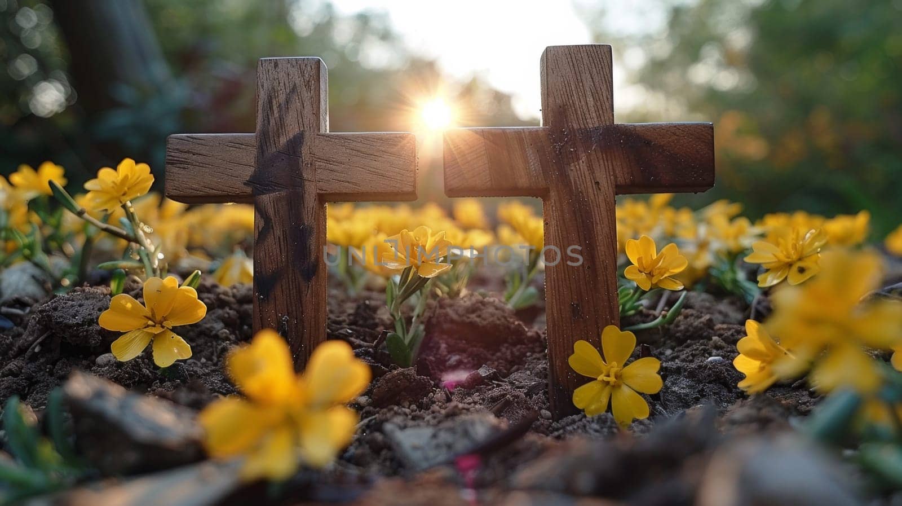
Is the yellow flower near x=284, y=407 or is the cross horizontal beam near x=548, y=148 the farther one from the camera? -> cross horizontal beam
What is the depth value of the weathered wooden cross near x=577, y=188 (cm)? -> 35.8
Quick one: depth of point x=630, y=144 (cm)? -> 36.1
Depth to point x=689, y=157, please. (in cm) -> 36.1
How far does point x=597, y=140 lie from the point of view of this shot (cm)? -> 36.1
What is the distance between the camera and point x=468, y=179 (cm)? -> 35.4
